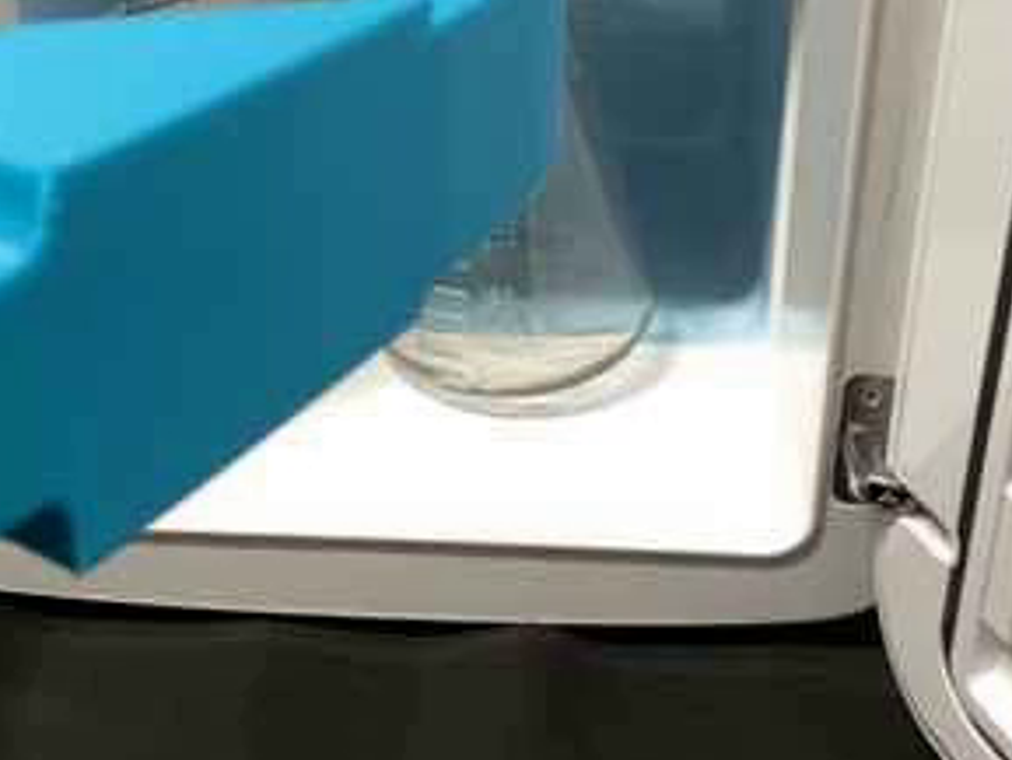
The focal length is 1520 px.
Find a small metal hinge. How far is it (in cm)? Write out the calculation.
Position in the image: (866, 481)
Edges: (878, 376), (878, 506)
Size in the image = 506 - 376 = 130 px
Actual size ≈ 3.0 cm
Depth = focal length * actual size / size in the image = 1520 * 3.0 / 130 = 35.1 cm
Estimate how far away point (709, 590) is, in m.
0.375
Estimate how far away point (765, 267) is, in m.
0.446
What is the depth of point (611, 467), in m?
0.396
